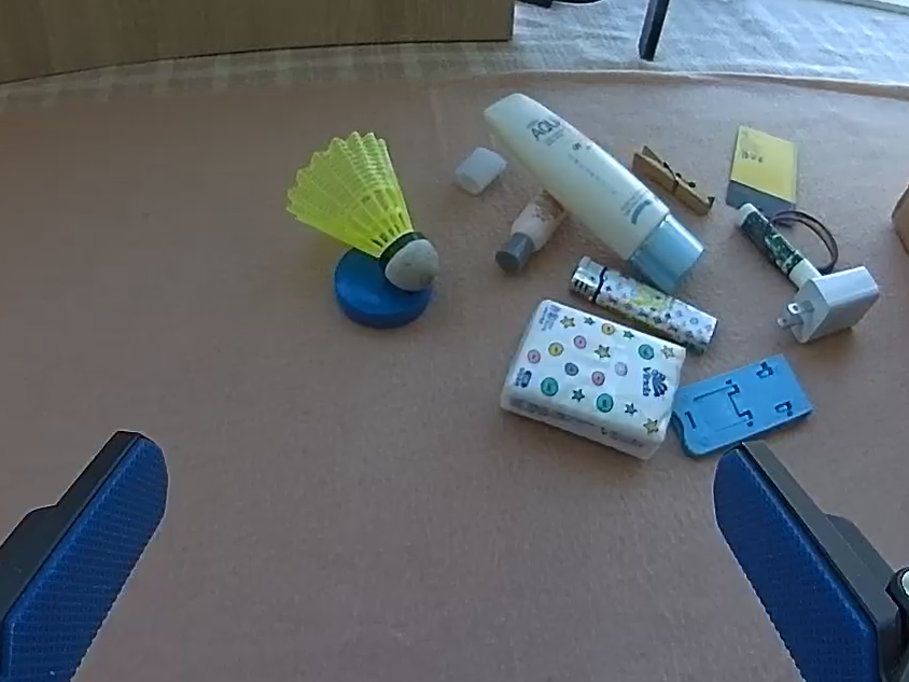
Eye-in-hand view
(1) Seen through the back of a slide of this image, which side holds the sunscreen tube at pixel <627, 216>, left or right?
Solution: Left
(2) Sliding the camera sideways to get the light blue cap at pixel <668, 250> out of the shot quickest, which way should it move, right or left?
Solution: Left
